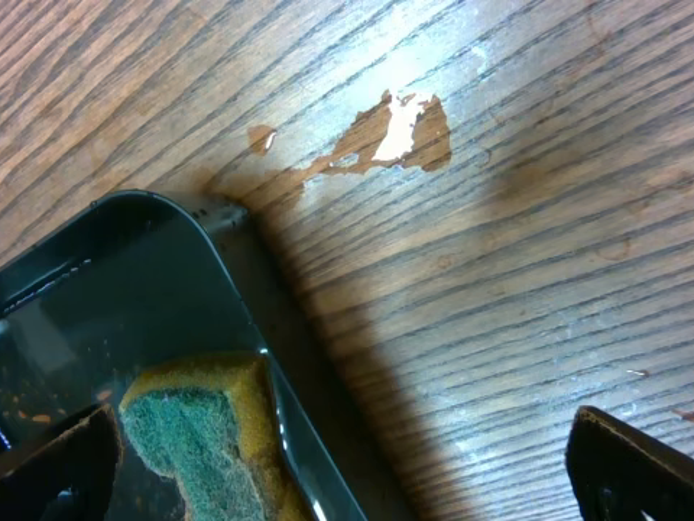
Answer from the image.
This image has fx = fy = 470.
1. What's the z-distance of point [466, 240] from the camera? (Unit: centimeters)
around 15.3 centimetres
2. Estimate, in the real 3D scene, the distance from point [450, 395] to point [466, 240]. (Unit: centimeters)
around 5.8 centimetres
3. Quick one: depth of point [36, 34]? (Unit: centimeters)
around 16.8 centimetres
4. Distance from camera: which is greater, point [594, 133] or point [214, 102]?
point [214, 102]
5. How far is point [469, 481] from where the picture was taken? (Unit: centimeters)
around 17.9 centimetres
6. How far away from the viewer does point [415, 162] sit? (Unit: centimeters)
around 15.0 centimetres
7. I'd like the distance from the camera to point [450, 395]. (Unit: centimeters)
around 17.0 centimetres
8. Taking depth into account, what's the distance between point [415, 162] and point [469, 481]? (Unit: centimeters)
around 12.1 centimetres
